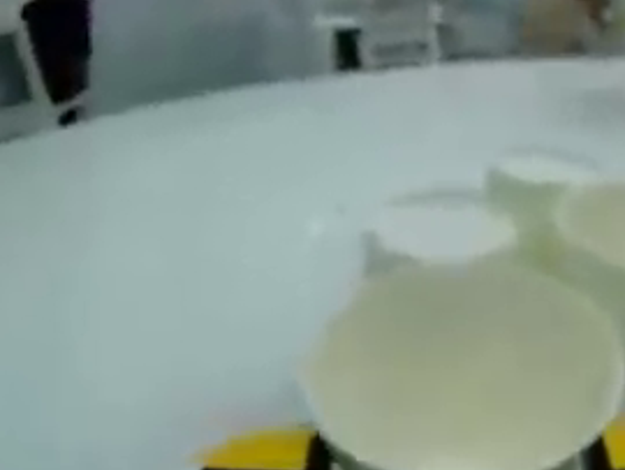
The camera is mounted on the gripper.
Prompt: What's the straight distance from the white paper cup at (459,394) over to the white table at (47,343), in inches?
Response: 10.3 in.

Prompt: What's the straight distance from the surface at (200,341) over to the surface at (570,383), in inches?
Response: 8.1 in.

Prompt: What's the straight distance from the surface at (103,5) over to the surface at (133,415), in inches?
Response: 34.3 in.

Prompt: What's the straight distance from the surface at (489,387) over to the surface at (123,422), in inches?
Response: 7.1 in.

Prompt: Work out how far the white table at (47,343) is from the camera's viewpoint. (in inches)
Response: 10.5 in.

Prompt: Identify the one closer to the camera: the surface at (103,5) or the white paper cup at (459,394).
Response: The white paper cup at (459,394).

